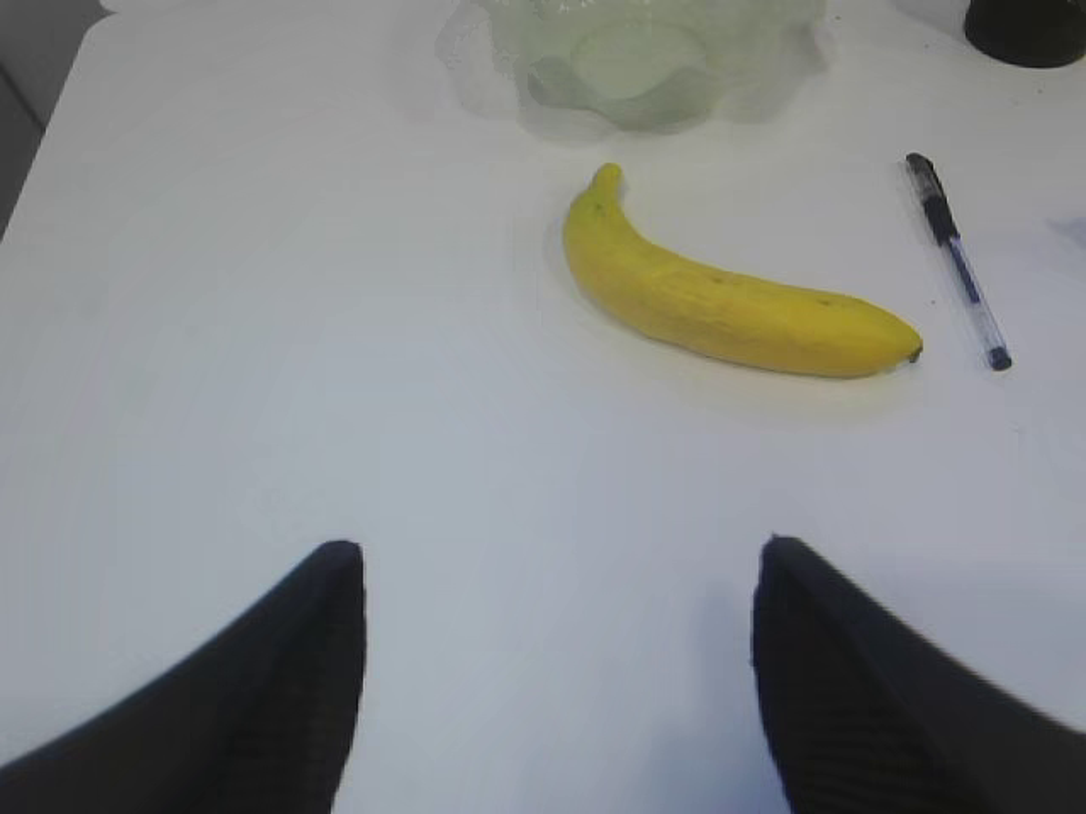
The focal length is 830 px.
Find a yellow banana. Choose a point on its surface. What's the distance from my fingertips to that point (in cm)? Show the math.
Where the fingertips would meet: pixel (559, 598), depth ≈ 12.0 cm
Yellow banana: pixel (728, 299), depth ≈ 38.8 cm
Ahead = object depth − fingertip depth = 38.8 − 12.0 = 26.8 cm
Right of the fingertips ≈ 8.4 cm
Down from the fingertips ≈ -6.9 cm
Distance = √(ahead² + right² + down²) = √(26.8² + 8.4² + (-6.9)²) = 28.9 cm
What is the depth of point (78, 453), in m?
0.403
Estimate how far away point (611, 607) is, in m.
0.346
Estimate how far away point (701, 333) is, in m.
0.398
